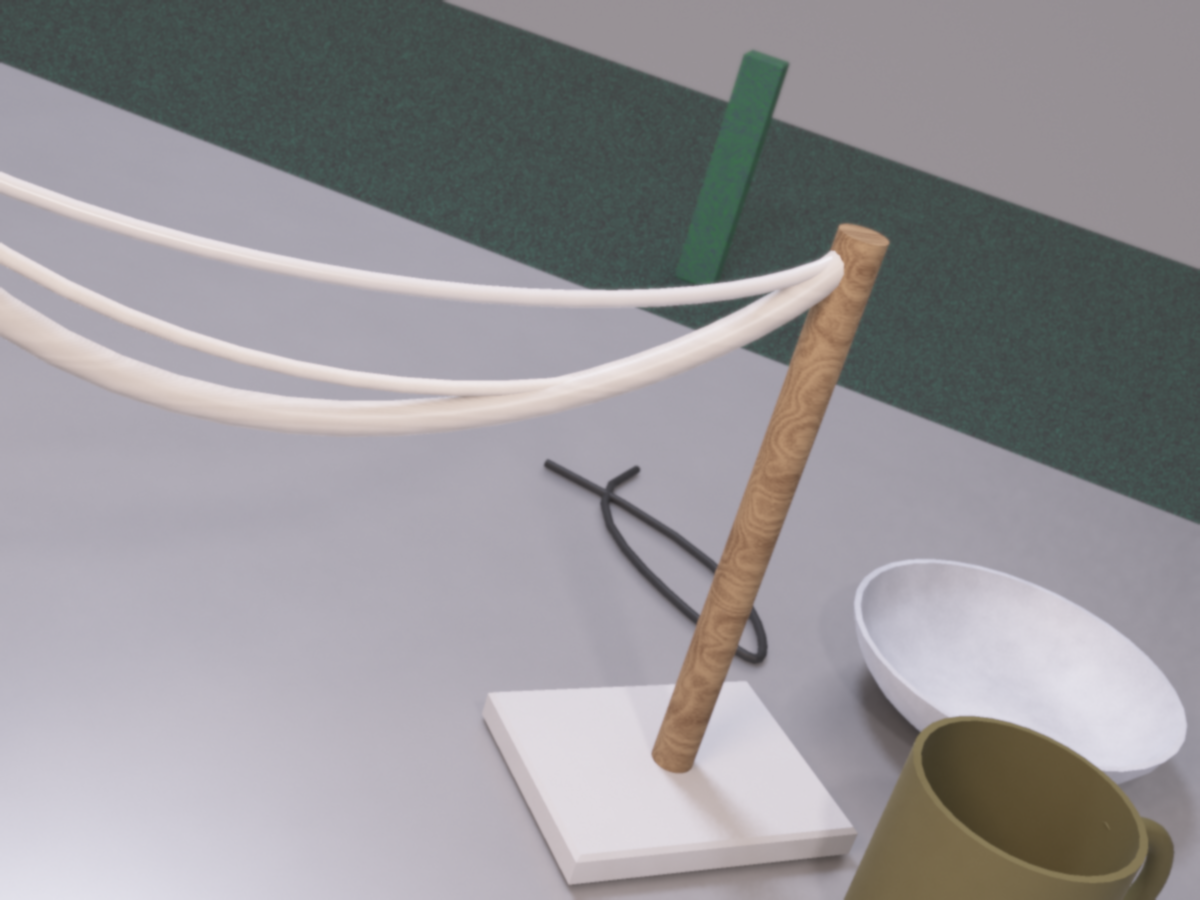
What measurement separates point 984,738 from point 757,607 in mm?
217

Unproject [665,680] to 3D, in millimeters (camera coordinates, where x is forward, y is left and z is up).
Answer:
(711, -30, -107)

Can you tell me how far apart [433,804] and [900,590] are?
30.0cm

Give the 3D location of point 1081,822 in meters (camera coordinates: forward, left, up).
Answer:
(0.580, -0.182, -0.141)

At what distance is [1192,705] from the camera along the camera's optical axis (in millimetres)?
824

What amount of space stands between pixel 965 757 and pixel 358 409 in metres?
0.28

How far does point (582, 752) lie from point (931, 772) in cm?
13.9

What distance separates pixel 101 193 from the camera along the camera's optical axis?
104.4 centimetres

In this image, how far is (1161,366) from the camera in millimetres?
3943

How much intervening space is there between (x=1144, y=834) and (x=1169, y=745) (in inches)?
6.96

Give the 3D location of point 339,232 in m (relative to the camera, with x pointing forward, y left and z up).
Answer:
(1.099, 0.187, 0.156)

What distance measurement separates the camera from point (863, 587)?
755mm

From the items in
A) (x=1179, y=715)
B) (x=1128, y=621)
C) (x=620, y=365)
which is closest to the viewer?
(x=620, y=365)

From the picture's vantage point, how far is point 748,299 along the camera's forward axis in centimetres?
354.4

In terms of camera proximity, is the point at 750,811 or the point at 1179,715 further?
the point at 1179,715

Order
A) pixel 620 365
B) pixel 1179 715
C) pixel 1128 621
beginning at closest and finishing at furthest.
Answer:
1. pixel 620 365
2. pixel 1179 715
3. pixel 1128 621

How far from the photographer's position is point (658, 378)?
52.2 cm

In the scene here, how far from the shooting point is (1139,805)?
0.73 metres

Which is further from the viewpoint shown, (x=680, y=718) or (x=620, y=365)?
(x=680, y=718)

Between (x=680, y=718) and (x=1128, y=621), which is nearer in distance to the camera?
(x=680, y=718)

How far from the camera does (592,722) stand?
0.64 metres

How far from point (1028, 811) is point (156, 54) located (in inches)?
150.46

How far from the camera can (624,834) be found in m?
0.59
